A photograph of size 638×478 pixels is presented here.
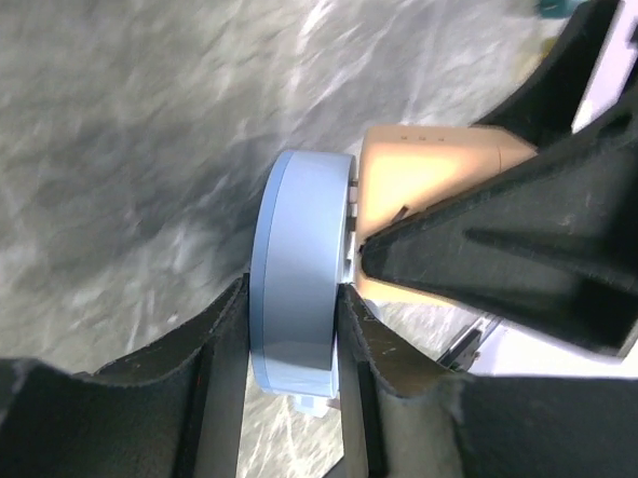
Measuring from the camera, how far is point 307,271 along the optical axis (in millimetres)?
132

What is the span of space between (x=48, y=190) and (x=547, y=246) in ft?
0.512

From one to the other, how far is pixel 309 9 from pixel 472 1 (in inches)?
6.16

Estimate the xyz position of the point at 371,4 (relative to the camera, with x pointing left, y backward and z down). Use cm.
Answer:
(-2.7, -21.4, -11.9)

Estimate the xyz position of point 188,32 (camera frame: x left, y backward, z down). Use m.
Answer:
(0.047, -0.150, -0.074)

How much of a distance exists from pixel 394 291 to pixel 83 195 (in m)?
0.112

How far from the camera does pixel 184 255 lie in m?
0.184

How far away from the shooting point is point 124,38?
13.5 centimetres

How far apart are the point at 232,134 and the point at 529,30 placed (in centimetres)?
32.5

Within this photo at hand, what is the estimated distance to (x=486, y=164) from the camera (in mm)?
130

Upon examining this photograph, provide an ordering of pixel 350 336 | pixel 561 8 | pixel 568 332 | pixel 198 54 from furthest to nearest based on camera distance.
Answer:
pixel 561 8 > pixel 198 54 > pixel 568 332 > pixel 350 336

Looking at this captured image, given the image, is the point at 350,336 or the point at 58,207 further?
the point at 58,207

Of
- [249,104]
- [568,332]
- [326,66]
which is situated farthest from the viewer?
[326,66]

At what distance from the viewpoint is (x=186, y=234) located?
181mm

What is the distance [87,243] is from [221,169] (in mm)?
61

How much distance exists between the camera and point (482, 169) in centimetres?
13.0

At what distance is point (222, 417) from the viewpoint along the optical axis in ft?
0.316

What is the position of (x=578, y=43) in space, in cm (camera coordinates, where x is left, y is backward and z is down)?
(-9.9, -16.2, -7.5)

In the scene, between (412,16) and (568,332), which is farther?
(412,16)

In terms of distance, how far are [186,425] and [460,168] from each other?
10.4 centimetres

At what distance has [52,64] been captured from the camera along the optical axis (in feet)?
0.404

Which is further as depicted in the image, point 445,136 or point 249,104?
point 249,104

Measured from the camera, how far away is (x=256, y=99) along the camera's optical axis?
0.183 metres
